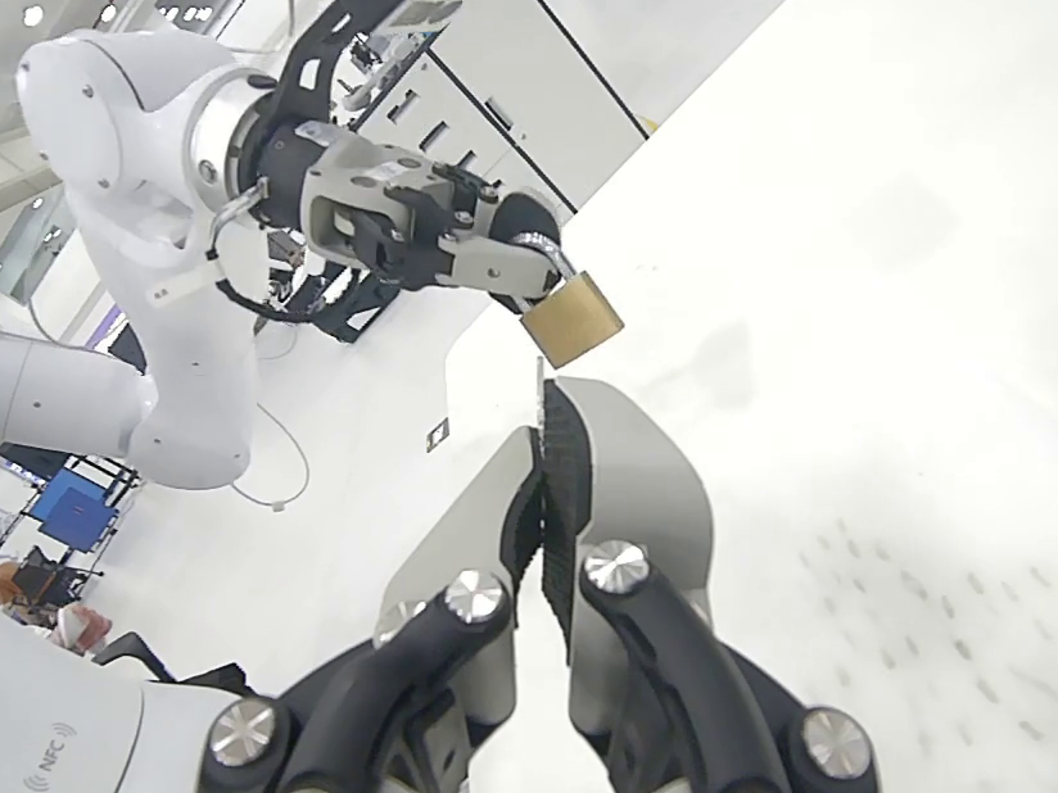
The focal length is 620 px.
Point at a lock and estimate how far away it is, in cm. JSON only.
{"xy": [574, 317], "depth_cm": 28.5}
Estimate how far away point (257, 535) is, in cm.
338.9
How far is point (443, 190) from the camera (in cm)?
30.4
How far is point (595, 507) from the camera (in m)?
0.097
